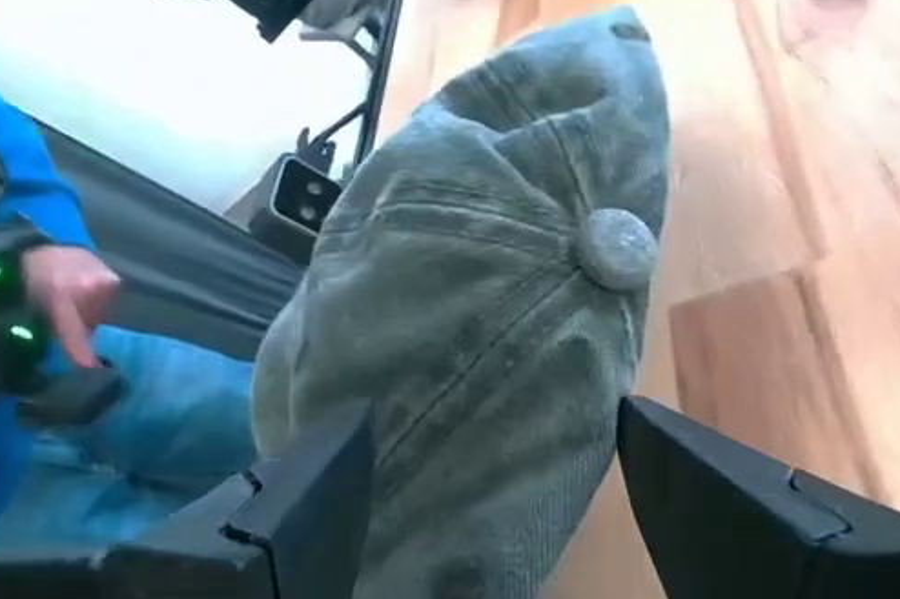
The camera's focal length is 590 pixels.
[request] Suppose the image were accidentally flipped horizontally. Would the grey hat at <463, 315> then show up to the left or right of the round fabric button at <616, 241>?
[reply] right
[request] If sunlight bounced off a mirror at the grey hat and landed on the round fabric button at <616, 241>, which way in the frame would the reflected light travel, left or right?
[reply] right
